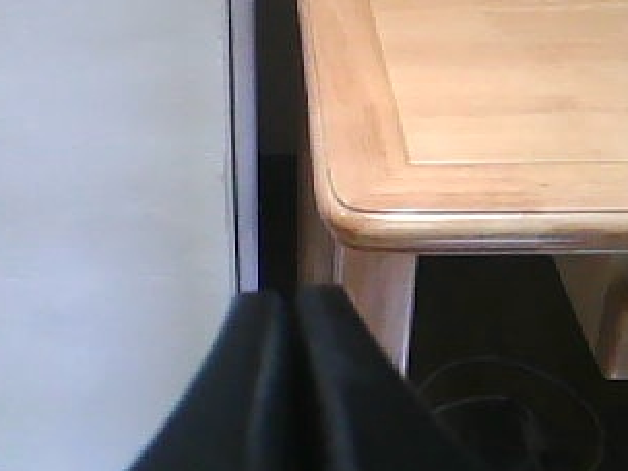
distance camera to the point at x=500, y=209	47 centimetres
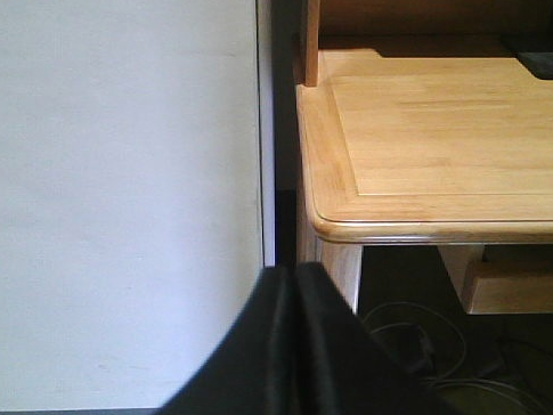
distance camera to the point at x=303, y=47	70 centimetres
